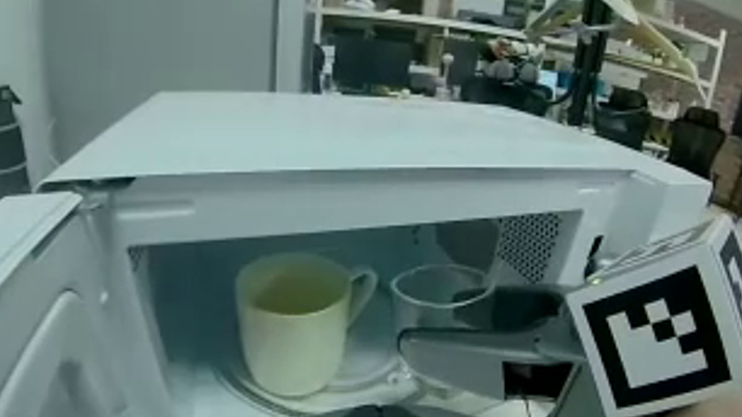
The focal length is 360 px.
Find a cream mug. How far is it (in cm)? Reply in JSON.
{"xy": [297, 326], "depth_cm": 23.5}
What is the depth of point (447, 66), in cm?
259.7
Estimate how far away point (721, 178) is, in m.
3.43
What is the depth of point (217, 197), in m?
0.15
